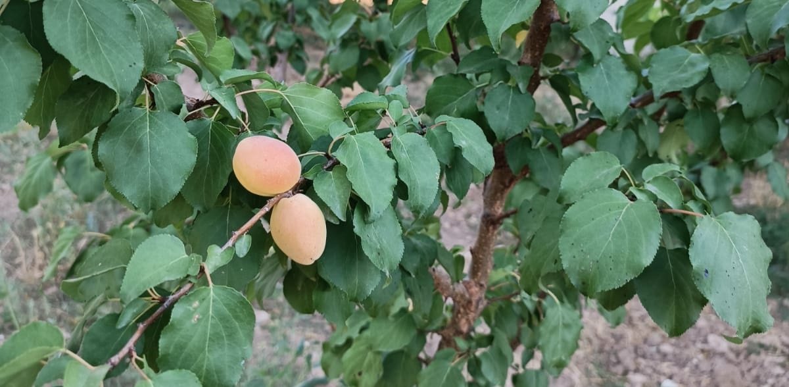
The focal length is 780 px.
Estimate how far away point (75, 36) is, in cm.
44.7
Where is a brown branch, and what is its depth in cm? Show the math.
Location: (202, 272)
Edges: (109, 364), (303, 178)
Apparent span = sqrt((303 - 109)**2 + (364 - 178)**2) = 269 px
True span ~ 16.8 cm
Distance from the camera = focal length * true span / apparent span = 780 * 16.8 / 269 = 48.7 cm
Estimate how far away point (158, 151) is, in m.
0.50
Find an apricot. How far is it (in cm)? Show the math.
Location: (299, 228)
Edges: (288, 197), (311, 264)
Apparent span = sqrt((311 - 288)**2 + (264 - 197)**2) = 71 px
True span ~ 4.5 cm
Distance from the camera = focal length * true span / apparent span = 780 * 4.5 / 71 = 49.4 cm
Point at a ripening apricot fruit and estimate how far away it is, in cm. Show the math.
Location: (265, 165)
Edges: (235, 153), (297, 178)
Apparent span = sqrt((297 - 235)**2 + (178 - 153)**2) = 67 px
True span ~ 4.4 cm
Distance from the camera = focal length * true span / apparent span = 780 * 4.4 / 67 = 51.2 cm
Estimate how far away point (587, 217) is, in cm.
55.8
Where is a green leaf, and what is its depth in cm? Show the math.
Location: (732, 271)
Edges: (718, 216), (751, 332)
Apparent span = sqrt((751 - 718)**2 + (332 - 216)**2) = 121 px
True span ~ 8.3 cm
Distance from the camera = focal length * true span / apparent span = 780 * 8.3 / 121 = 53.5 cm
